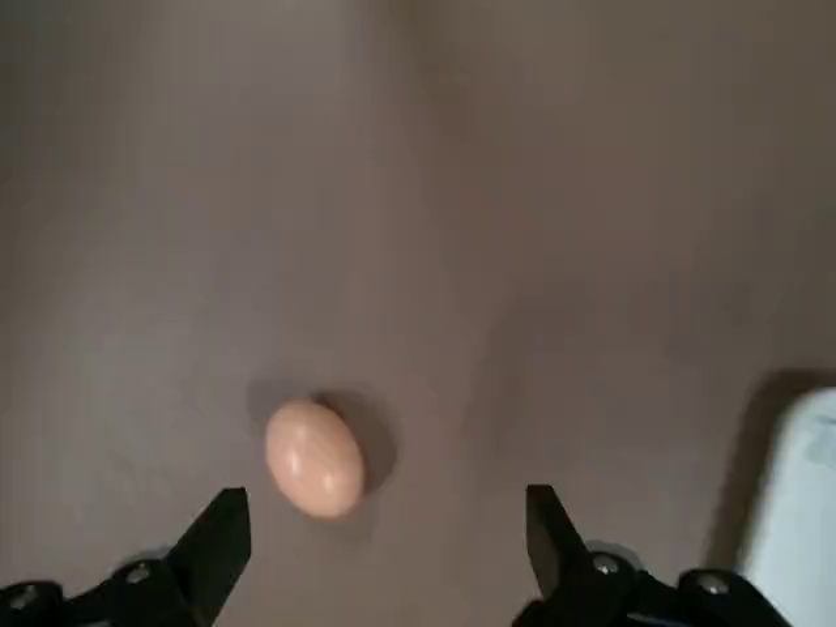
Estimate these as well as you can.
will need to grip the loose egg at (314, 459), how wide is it 0.044 m
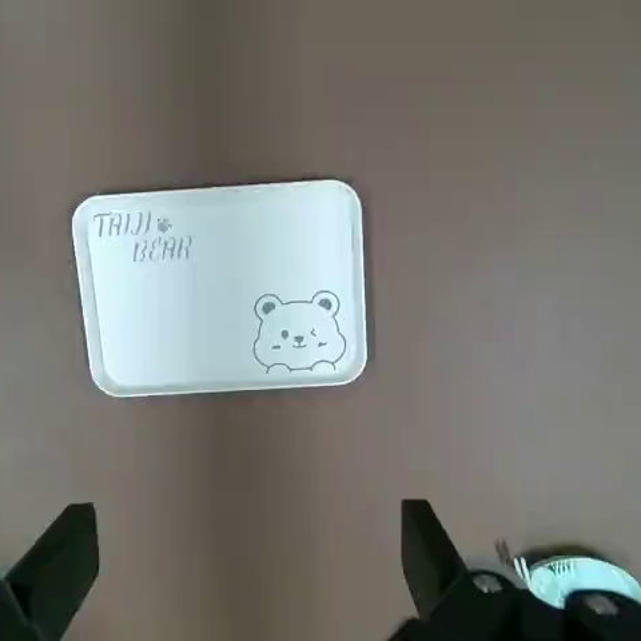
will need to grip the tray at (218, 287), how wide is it 0.312 m
